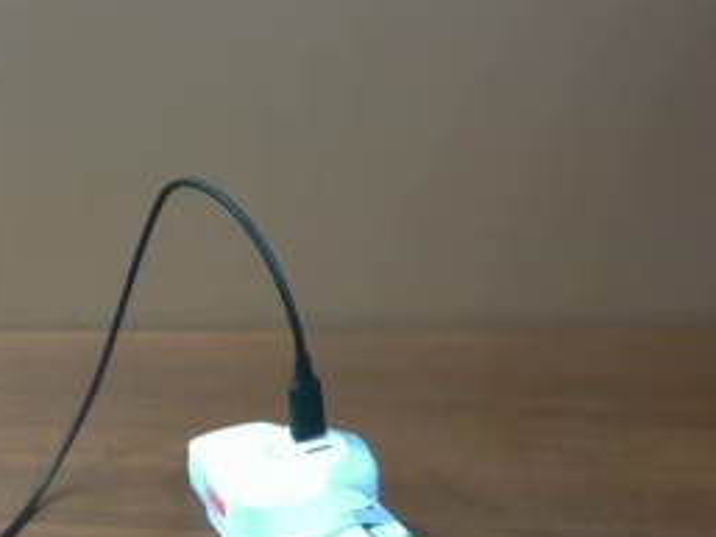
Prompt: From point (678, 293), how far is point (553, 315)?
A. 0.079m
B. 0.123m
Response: A.

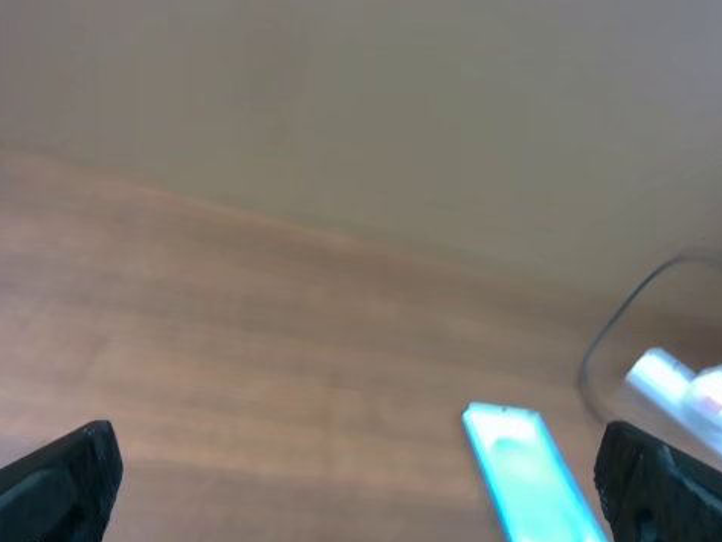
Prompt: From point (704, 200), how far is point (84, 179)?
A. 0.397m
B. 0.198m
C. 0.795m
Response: C.

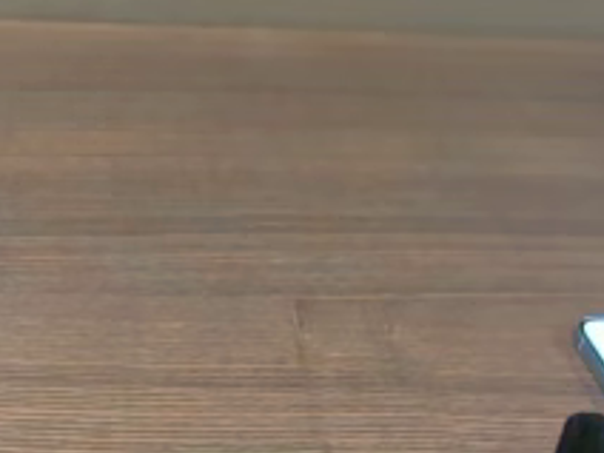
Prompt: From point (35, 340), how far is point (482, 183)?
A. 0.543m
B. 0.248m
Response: B.

